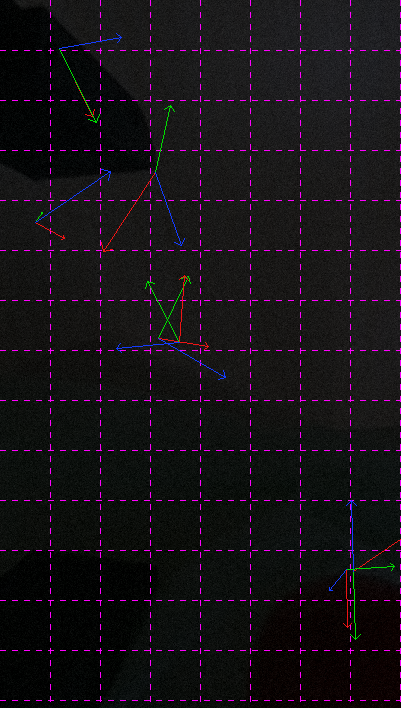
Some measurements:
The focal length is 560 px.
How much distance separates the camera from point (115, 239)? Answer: About 19.4 cm.
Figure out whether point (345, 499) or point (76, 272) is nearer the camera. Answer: Point (345, 499).
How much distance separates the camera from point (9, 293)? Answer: About 17.4 cm.
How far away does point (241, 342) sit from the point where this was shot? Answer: About 25.3 cm.
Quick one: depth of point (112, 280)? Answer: About 19.8 cm.
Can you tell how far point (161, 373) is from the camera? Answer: About 17.7 cm.
